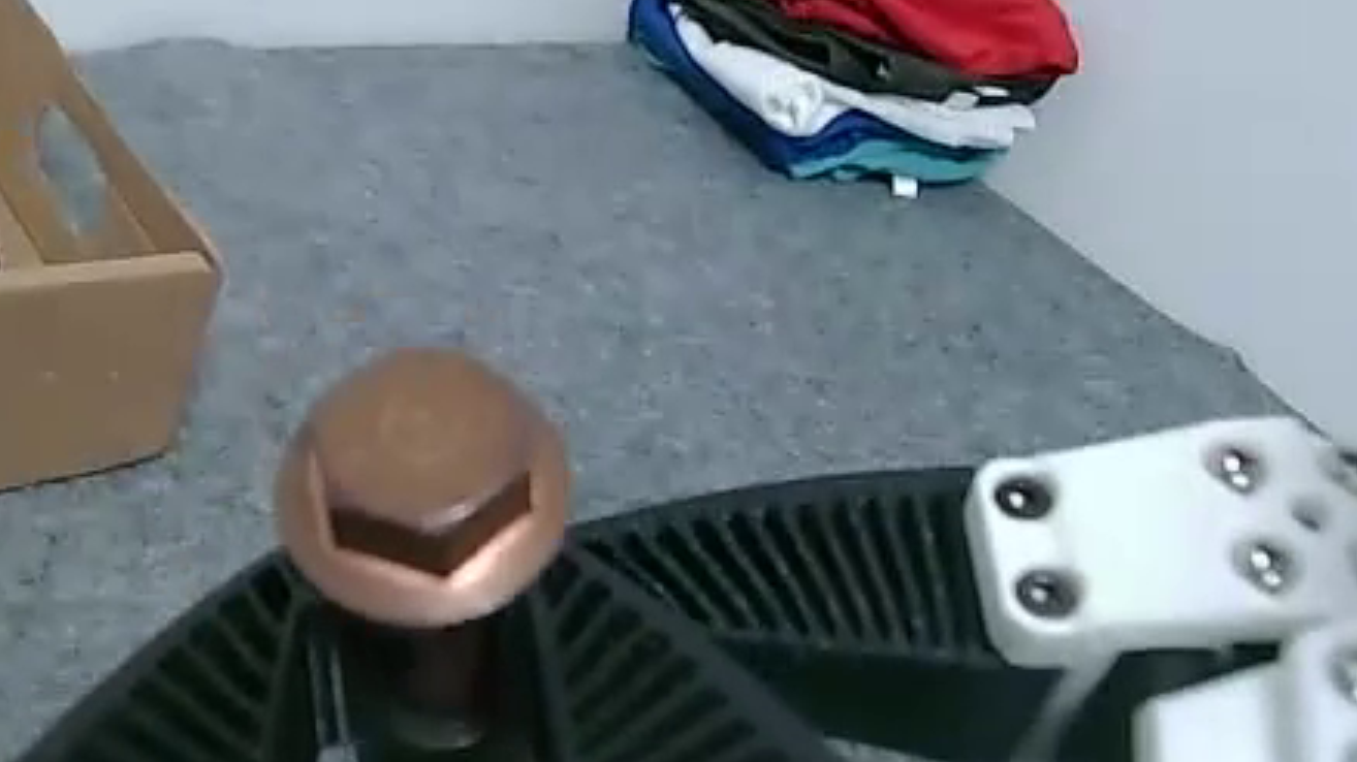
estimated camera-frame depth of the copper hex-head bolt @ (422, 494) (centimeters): 9.2
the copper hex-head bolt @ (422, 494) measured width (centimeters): 1.9
